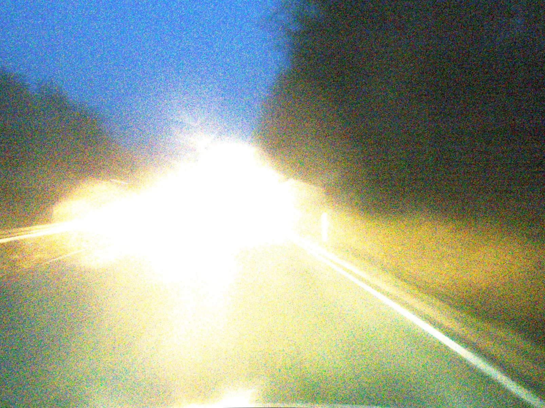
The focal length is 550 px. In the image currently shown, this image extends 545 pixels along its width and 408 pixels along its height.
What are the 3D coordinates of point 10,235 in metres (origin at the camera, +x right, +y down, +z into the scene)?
(-6.22, 0.72, 12.99)

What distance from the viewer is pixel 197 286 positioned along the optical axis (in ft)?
32.5

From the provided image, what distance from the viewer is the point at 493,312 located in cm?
749

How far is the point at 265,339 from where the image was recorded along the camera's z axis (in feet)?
21.2

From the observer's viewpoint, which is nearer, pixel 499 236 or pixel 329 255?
pixel 499 236

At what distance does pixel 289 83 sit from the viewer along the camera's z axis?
127 feet

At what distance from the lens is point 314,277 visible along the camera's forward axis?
36.5 feet

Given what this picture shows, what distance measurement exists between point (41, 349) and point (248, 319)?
2.58 m

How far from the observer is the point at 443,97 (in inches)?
694

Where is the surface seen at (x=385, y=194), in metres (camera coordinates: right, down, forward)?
(4.72, -0.39, 23.09)

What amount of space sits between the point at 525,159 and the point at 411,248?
410 cm

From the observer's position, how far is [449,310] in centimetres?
742

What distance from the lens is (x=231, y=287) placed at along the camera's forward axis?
973 cm

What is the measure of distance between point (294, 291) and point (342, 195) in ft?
79.9

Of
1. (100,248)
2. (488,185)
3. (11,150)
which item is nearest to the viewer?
(488,185)

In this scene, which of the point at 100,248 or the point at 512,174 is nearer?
the point at 512,174

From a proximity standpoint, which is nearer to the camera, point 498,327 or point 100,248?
point 498,327

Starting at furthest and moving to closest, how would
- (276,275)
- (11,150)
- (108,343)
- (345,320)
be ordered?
(11,150), (276,275), (345,320), (108,343)

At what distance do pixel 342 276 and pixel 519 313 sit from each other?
422cm

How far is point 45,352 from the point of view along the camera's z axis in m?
5.53

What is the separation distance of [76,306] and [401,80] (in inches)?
699

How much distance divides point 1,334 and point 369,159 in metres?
27.3

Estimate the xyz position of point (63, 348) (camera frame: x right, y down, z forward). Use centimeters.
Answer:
(-221, 145, 578)
